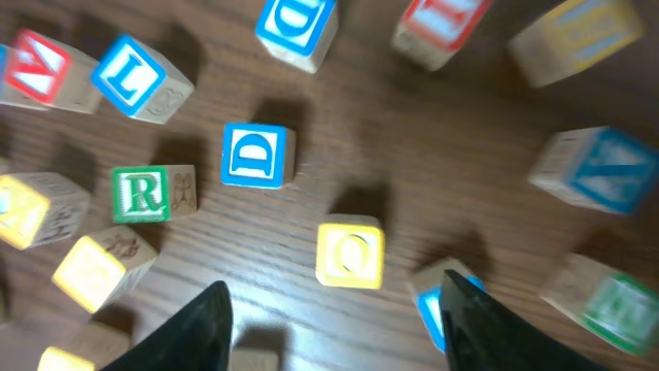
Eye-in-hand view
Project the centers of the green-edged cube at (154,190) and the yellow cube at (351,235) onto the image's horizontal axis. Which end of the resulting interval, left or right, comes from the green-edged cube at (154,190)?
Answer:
Left
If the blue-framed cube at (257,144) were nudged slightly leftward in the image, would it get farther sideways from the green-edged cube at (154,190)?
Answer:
No
